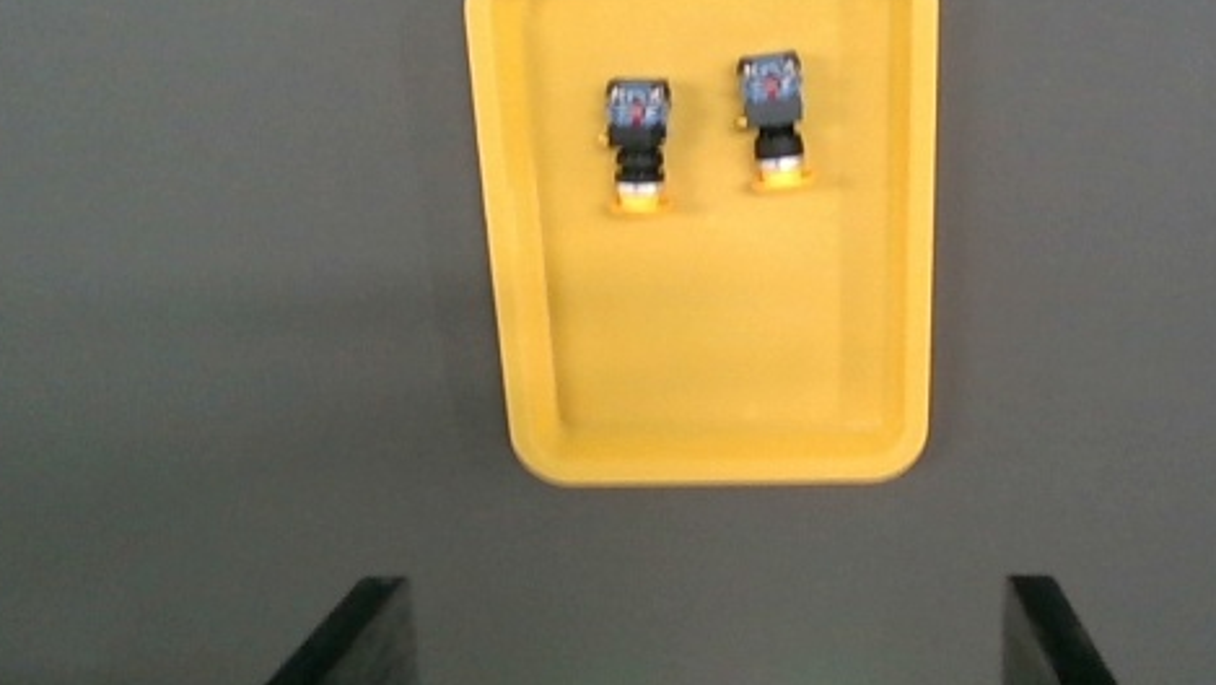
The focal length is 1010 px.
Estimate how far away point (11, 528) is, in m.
0.704
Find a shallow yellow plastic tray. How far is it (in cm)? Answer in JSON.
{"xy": [735, 333], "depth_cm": 64.8}
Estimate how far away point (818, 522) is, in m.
0.688
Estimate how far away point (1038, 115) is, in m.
0.604
